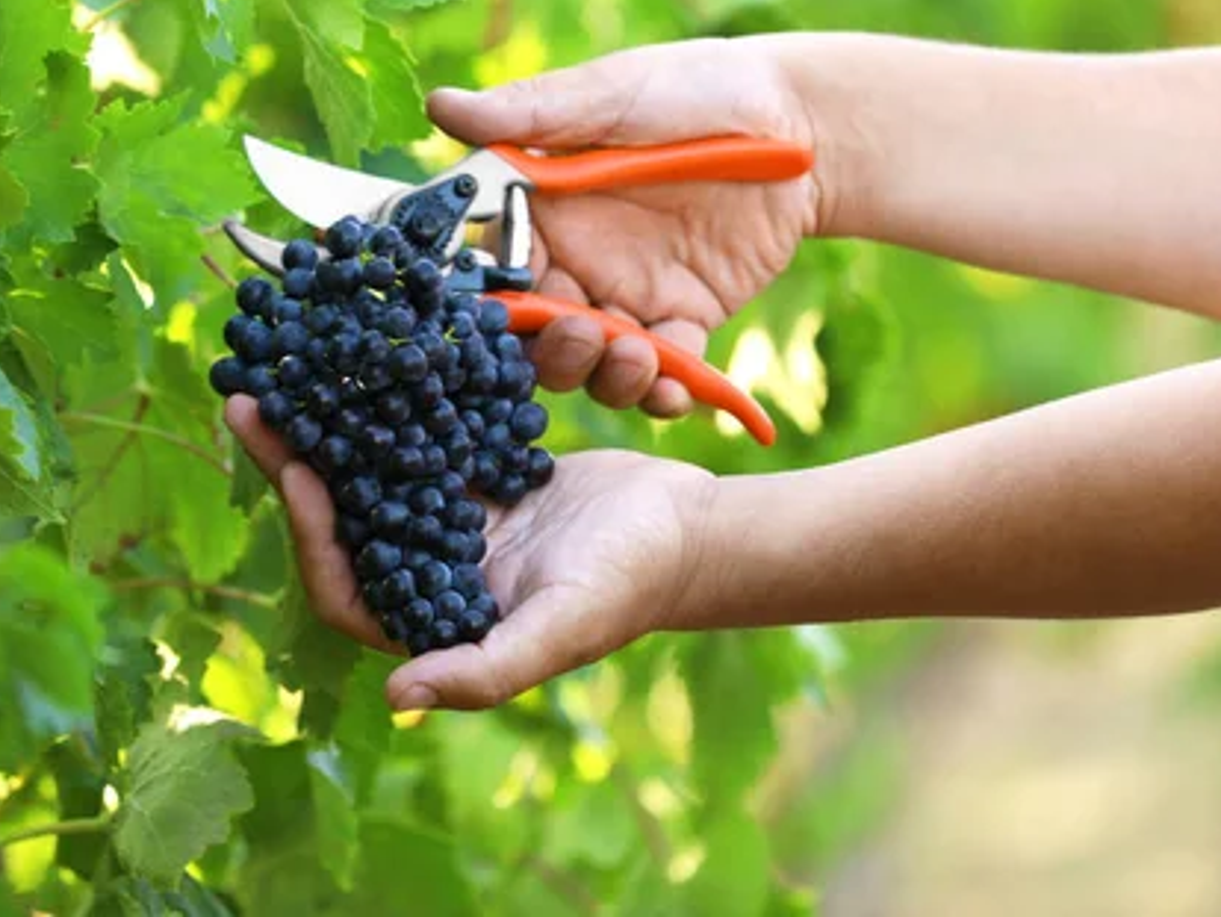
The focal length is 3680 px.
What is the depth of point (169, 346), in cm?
130.5
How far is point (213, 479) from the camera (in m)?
1.31
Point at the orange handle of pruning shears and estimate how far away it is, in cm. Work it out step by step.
Location: (662, 163)
Edge pixels: (488, 148), (809, 157)
Size in the image = √((809 − 488)² + (157 − 148)²) = 321 px
Actual size ≈ 12.3 cm
Distance from the camera = focal length × actual size ÷ size in the image = 3680 × 12.3 ÷ 321 = 141.0 cm
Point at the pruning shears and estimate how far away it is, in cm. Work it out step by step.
Location: (508, 225)
Edge pixels: (266, 190), (803, 172)
Size in the image = √((803 − 266)² + (190 − 172)²) = 537 px
Actual size ≈ 19.5 cm
Distance from the camera = focal length × actual size ÷ size in the image = 3680 × 19.5 ÷ 537 = 133.6 cm
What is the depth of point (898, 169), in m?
1.48
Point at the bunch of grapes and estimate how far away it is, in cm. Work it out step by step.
Location: (393, 417)
Edge pixels: (325, 234), (485, 635)
Size in the image = √((485 − 325)² + (635 − 234)²) = 432 px
Actual size ≈ 14.1 cm
Distance from the camera = focal length × actual size ÷ size in the image = 3680 × 14.1 ÷ 432 = 120.1 cm
